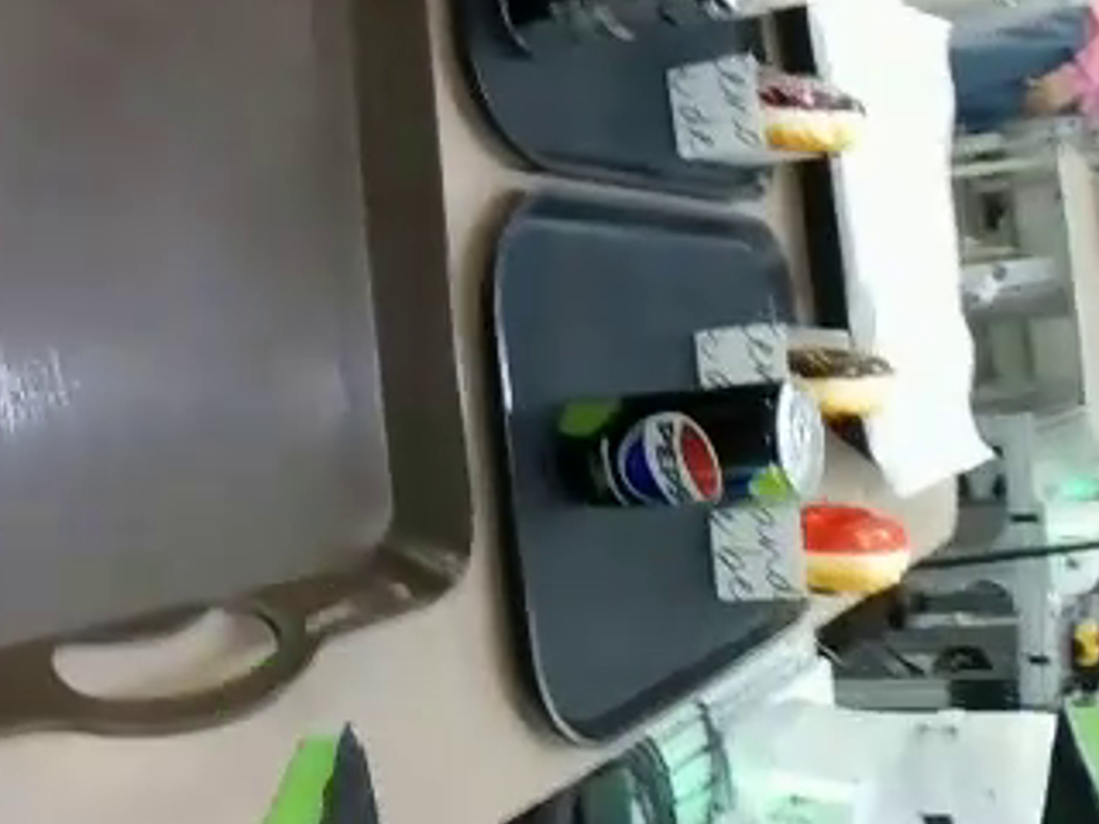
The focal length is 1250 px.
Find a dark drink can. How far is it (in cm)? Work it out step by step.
Pixel: (688, 448)
Edges: (688, 391), (693, 504)
Size in pixels = sqrt((693 - 688)**2 + (504 - 391)**2) = 113 px
Real size ~ 5.0 cm
Depth = focal length * real size / size in pixels = 1250 * 5.0 / 113 = 55.3 cm
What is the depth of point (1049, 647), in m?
2.18
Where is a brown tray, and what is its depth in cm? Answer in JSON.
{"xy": [87, 338], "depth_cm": 34.6}
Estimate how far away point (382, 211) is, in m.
0.47
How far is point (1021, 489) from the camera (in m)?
2.37
